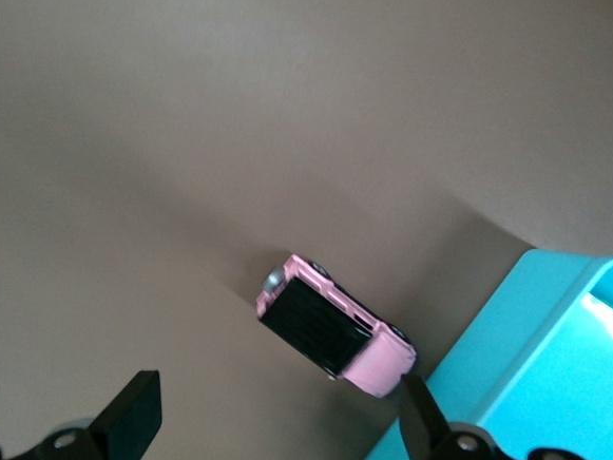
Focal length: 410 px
(1) Guess how far pixel <461, 444> is from the lens. Reply in plain English.
Solution: Approximately 0.102 meters.
(2) Could you check if pixel <365, 7> is closer to the camera than 0.16 meters?
Solution: no
(3) What is the true 3D distance from pixel <38, 185> to pixel <461, 444>? Reply in plain English.
Solution: I'd say 0.357 meters.
(4) Depth to pixel <468, 270>, please. Reply in plain English.
Solution: It's about 0.322 meters away.
(5) Check which of pixel <38, 185> and pixel <404, 433> is farther from the camera. Reply in plain English.
Solution: Pixel <38, 185>, by depth.
(6) What's the 3D distance pixel <130, 336> to pixel <365, 7>? Reply in plain English.
Solution: It comes to 0.322 meters.
